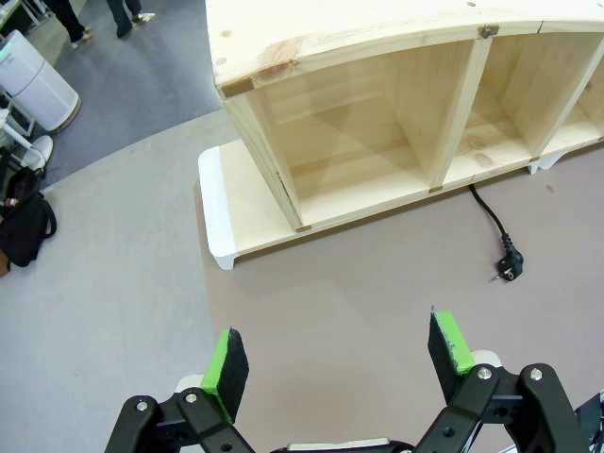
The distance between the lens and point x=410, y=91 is 41 cm.
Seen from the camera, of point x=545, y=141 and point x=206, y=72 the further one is point x=206, y=72.
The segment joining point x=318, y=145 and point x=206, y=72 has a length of 129 cm.
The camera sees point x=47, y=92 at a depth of 135 cm.
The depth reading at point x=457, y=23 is 19 cm.
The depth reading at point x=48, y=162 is 151 cm.
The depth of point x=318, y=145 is 49 cm.
